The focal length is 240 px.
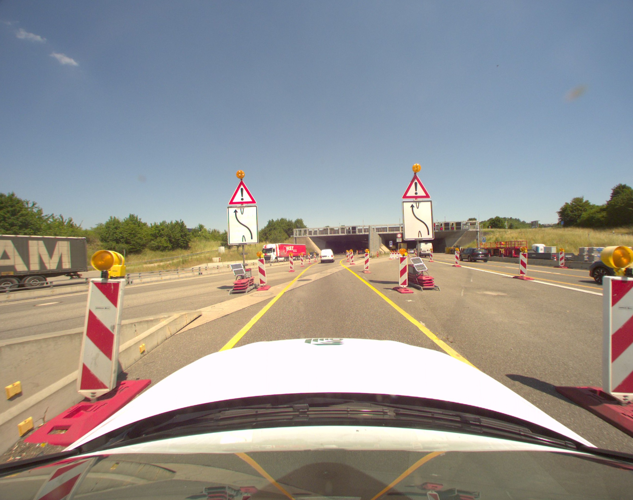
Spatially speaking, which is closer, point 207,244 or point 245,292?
point 245,292

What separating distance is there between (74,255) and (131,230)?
110ft

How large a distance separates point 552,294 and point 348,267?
13.0m

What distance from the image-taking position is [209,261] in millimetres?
46634

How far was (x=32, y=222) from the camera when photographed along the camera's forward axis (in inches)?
1306

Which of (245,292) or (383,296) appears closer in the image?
(383,296)

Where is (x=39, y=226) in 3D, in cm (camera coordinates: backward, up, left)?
(-3376, 313, 4011)

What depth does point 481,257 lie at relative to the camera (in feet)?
84.3

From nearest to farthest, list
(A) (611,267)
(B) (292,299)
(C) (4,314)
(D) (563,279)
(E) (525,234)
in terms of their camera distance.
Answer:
(B) (292,299), (C) (4,314), (A) (611,267), (D) (563,279), (E) (525,234)

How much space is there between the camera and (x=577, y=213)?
6755 cm

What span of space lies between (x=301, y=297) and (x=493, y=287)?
24.0 ft

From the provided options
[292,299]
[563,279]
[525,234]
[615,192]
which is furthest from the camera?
[615,192]

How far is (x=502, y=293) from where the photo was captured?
7.79 m

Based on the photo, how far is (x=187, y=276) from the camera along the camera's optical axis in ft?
68.8

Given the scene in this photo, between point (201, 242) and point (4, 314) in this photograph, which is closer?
point (4, 314)

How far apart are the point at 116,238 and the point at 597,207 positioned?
11724 centimetres

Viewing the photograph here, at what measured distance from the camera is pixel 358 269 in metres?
17.2

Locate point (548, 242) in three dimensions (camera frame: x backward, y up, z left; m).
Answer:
(-43.63, 1.20, -42.00)

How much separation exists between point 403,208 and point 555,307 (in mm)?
5485

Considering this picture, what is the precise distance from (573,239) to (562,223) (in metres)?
42.4

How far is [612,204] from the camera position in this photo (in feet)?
178

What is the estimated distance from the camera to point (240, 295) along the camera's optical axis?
8.32 meters

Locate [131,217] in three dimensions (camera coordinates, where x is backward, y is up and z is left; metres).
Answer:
(-50.58, 6.51, 40.35)
